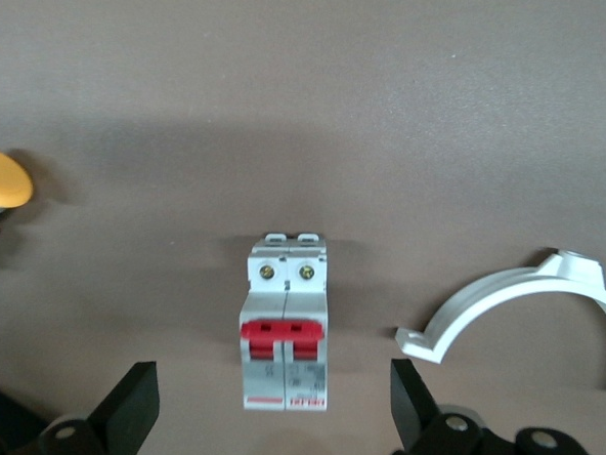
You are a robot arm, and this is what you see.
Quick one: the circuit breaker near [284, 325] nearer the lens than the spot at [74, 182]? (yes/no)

yes

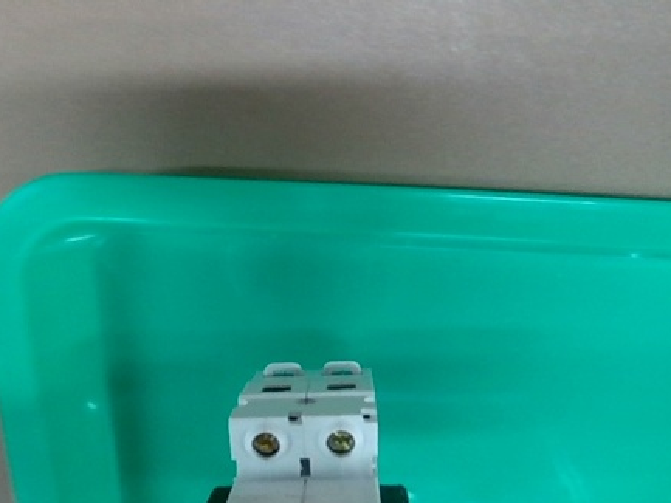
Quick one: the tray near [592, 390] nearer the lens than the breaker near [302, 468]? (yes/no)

no

